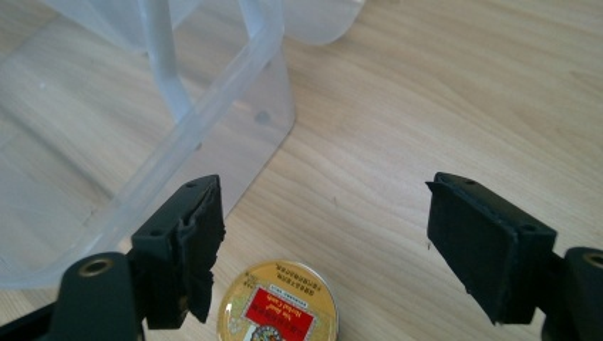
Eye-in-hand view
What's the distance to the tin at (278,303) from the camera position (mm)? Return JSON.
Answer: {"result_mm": 178}
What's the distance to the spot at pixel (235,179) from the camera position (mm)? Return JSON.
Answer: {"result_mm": 214}
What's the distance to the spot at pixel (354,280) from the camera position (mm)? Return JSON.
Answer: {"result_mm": 200}
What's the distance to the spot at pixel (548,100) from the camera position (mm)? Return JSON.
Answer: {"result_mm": 236}
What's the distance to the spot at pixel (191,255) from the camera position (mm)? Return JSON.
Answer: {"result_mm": 72}
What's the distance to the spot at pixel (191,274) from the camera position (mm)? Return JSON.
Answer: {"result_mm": 72}
